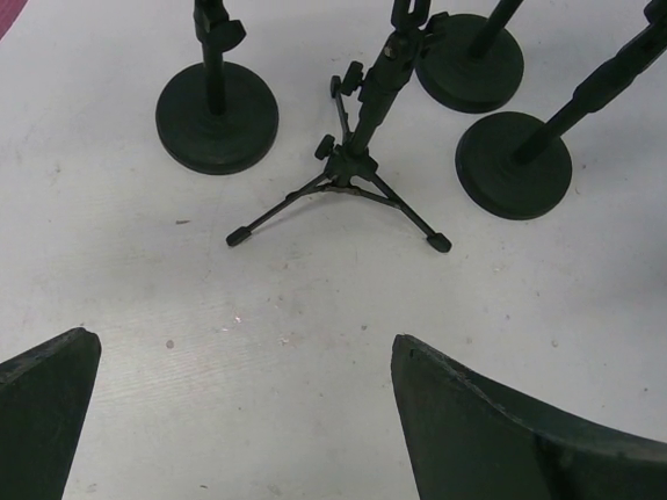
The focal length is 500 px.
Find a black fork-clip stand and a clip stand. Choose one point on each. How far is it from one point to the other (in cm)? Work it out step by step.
Black fork-clip stand: pixel (472, 64), depth ~ 49.3 cm
Clip stand: pixel (216, 107), depth ~ 44.9 cm
Gap across the image ~ 25.7 cm
Depth gap = 49.3 - 44.9 = 4.4 cm
Distance = sqrt(gap across the image**2 + depth gap**2) = sqrt(25.7**2 + 4.4**2) = 26.1 cm
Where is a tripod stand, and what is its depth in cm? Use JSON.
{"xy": [349, 165], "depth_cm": 40.5}
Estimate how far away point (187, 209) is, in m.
0.456
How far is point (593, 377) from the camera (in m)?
0.438
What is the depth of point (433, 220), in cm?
46.7
